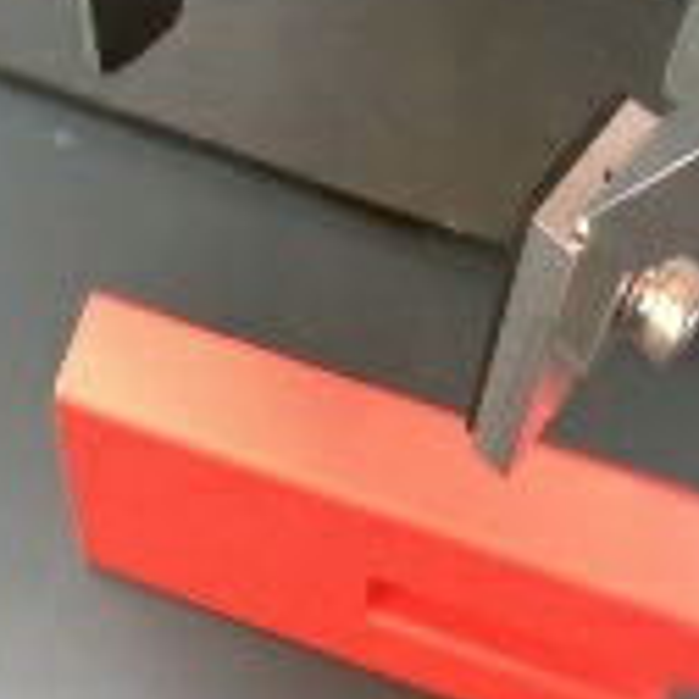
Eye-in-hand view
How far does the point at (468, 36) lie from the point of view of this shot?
287 mm
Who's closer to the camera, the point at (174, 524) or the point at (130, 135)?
The point at (174, 524)
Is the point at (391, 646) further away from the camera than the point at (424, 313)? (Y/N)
N
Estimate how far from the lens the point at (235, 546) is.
207 mm
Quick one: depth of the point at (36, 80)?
308 mm
